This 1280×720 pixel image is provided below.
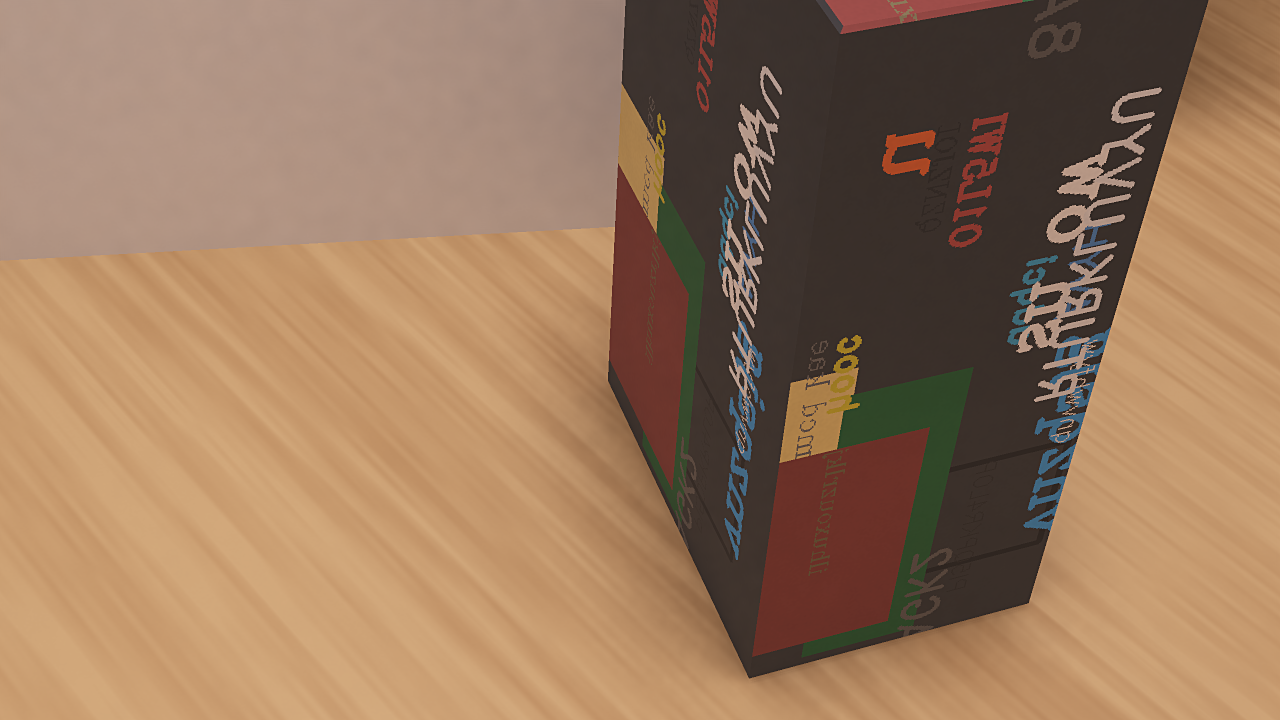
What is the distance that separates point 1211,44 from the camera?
576mm

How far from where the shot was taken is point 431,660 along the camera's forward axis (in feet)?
1.328

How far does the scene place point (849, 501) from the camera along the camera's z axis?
1.223ft

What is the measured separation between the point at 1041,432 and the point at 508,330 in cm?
14.9

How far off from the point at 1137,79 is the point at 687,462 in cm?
13.7

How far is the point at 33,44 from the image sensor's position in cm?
44.3

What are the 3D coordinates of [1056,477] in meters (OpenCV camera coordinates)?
(0.084, 0.024, 0.391)

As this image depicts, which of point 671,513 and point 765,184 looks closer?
point 765,184

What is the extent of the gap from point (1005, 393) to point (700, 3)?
93 mm

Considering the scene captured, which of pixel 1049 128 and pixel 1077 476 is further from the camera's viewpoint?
pixel 1077 476

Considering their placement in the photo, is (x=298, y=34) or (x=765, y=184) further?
(x=298, y=34)

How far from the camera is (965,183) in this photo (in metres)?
0.322

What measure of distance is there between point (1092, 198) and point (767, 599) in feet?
0.346

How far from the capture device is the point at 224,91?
0.459 m

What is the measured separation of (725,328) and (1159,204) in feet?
0.651

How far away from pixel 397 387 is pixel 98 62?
0.102 metres

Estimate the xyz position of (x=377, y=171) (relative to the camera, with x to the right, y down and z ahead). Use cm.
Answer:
(-6.5, -4.7, 48.2)

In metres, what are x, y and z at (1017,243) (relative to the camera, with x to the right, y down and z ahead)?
(0.066, -0.020, 0.337)

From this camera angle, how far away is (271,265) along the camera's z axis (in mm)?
489

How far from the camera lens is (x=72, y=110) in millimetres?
457

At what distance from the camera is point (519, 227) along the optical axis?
501 mm
